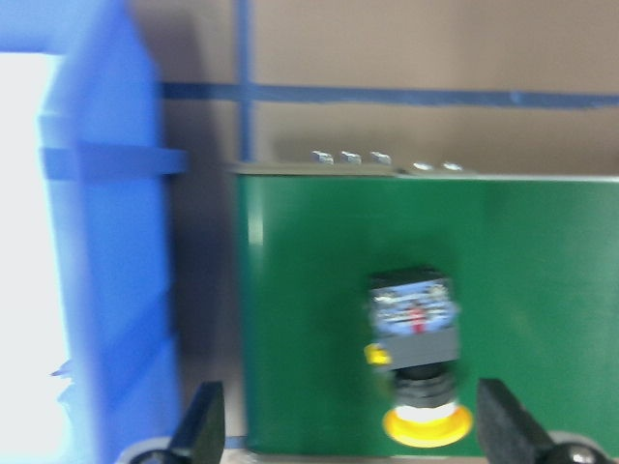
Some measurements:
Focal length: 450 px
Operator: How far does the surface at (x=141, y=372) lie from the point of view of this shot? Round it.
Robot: It's roughly 9 in from the lens.
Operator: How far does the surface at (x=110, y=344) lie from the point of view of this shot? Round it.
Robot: It's roughly 8 in from the lens.
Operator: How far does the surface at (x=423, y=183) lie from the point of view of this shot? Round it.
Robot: It's roughly 9 in from the lens.
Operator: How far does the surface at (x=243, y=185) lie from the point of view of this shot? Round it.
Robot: It's roughly 9 in from the lens.
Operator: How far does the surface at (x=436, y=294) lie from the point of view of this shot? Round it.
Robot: It's roughly 9 in from the lens.
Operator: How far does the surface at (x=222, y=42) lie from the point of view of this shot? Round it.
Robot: It's roughly 11 in from the lens.
